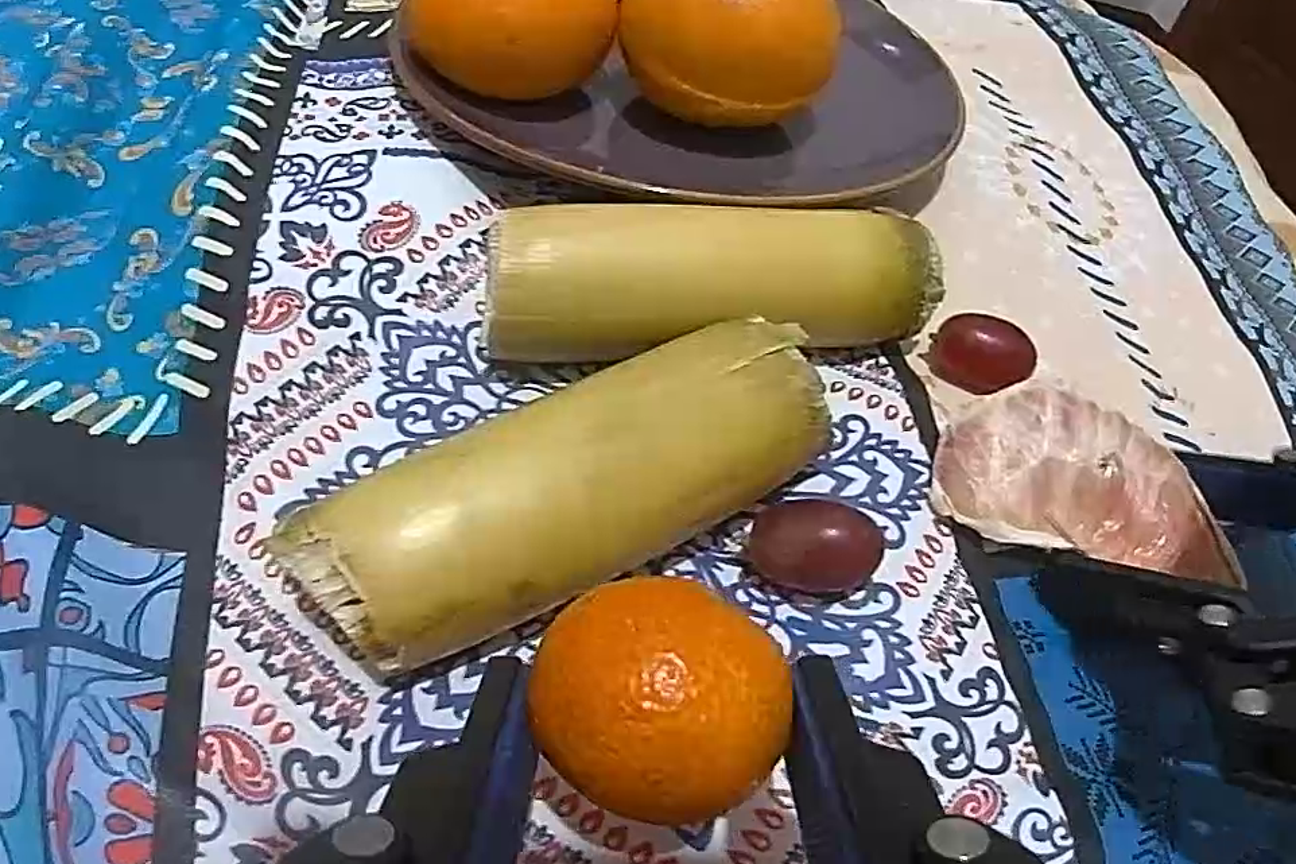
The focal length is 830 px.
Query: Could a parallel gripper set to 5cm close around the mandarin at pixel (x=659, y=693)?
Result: Yes
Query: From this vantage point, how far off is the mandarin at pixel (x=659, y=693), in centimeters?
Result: 9.9cm
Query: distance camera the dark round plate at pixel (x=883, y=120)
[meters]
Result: 0.255m
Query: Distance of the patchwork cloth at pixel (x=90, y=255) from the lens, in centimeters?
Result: 18.4cm
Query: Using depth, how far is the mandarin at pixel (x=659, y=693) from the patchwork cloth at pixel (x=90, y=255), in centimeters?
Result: 19.9cm
